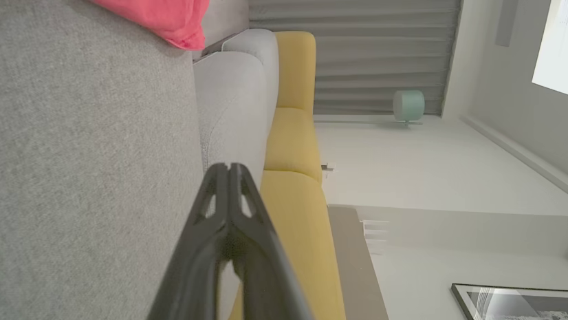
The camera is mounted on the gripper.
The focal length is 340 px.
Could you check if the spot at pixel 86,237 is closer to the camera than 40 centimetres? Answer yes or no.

Yes.

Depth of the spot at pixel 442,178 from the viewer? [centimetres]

About 252.0 centimetres.

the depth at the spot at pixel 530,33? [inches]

About 117.2 inches.

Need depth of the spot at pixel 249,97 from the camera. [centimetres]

About 103.3 centimetres.

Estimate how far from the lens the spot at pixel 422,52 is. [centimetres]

About 366.2 centimetres.

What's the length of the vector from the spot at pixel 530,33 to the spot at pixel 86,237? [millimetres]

About 3668 millimetres.

